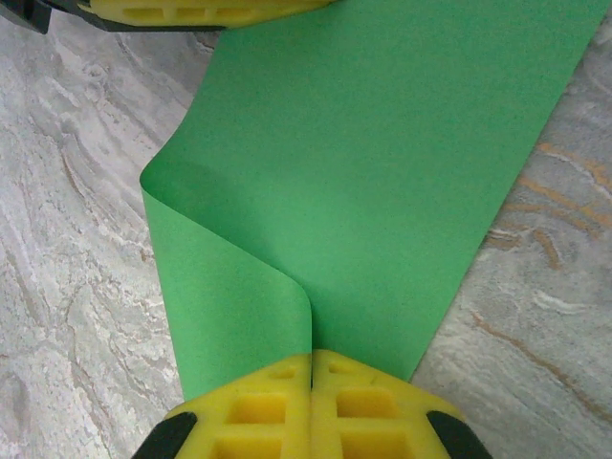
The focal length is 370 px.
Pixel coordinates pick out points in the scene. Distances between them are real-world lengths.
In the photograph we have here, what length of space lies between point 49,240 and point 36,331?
0.131 ft

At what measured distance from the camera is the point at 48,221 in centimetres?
16.1

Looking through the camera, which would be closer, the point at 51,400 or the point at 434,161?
the point at 434,161

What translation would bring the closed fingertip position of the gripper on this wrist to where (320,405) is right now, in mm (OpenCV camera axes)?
(1, -4, -27)

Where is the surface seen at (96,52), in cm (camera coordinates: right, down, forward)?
(-8.7, -7.3, 15.1)

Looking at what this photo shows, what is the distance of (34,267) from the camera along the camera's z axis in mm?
164

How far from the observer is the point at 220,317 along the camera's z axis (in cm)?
10.3

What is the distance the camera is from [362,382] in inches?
2.90

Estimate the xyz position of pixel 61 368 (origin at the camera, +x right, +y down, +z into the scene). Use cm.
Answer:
(-10.0, 5.6, 15.0)

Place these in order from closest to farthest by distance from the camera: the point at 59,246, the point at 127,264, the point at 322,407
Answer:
the point at 322,407, the point at 127,264, the point at 59,246

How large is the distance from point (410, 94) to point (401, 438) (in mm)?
72

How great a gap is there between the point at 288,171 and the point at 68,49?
0.435ft

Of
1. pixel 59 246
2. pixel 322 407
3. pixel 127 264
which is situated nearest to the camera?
pixel 322 407

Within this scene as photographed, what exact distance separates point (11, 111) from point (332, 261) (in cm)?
18.7

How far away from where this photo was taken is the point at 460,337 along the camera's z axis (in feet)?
0.268

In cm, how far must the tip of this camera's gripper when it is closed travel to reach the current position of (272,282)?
2.5

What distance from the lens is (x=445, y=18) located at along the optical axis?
0.086 meters

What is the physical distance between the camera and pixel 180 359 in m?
0.115

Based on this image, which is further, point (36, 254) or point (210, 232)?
point (36, 254)

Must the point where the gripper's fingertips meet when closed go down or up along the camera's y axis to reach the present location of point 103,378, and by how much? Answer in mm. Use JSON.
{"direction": "down", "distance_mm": 20}

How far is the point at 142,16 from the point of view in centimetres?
9.6

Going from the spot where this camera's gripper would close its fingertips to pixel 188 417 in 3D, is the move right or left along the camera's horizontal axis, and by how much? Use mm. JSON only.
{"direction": "left", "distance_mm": 21}

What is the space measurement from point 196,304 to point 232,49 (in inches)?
3.07

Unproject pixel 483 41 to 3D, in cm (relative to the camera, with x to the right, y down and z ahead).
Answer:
(3.9, -4.2, 8.2)

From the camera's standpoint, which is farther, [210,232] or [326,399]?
[210,232]

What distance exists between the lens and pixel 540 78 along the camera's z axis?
0.076 meters

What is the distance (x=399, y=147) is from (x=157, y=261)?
82 mm
